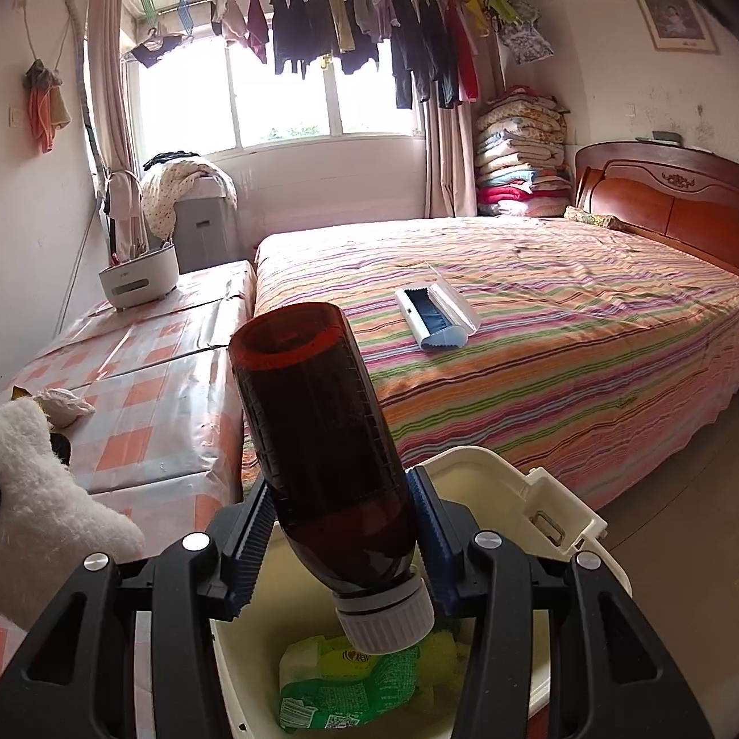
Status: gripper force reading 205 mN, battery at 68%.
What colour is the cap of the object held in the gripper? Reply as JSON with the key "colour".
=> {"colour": "white"}
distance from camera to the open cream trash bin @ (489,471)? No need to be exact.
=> 226 millimetres
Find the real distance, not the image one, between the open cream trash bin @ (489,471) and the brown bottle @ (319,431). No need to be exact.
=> 177 millimetres
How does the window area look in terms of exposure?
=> Very bright and overexposed
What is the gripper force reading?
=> The gripper force reading is 205 mN.
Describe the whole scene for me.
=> A black gripper holds a dark brown bottle upside down over an open cream bin with some wrappers inside. Behind it is a bedroom with a striped bed, a table-like surface with a checked cover, and a stack of folded bedding in the corner. Clothes hang in front of a bright window.
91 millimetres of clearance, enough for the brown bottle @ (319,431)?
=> yes
